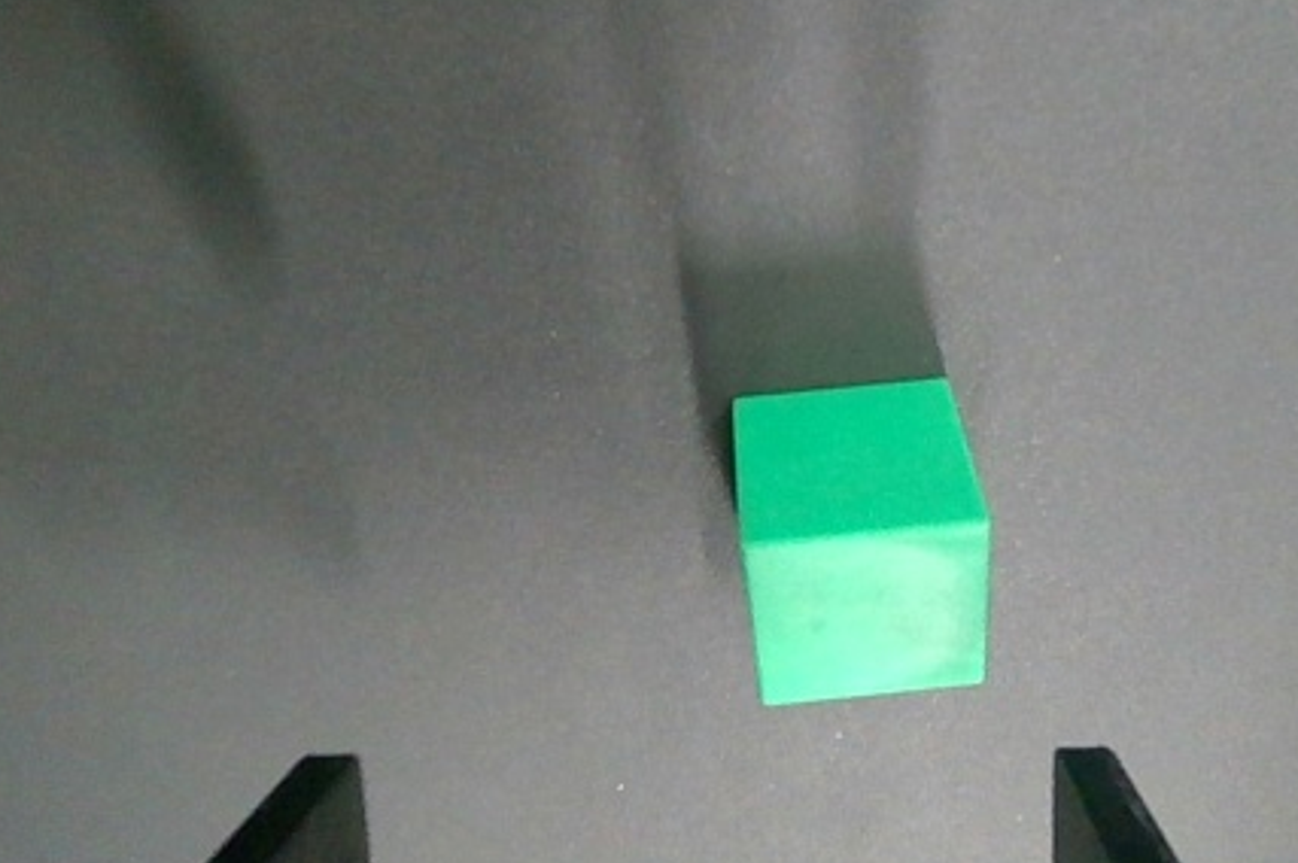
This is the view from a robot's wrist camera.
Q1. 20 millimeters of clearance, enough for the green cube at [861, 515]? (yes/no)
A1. no

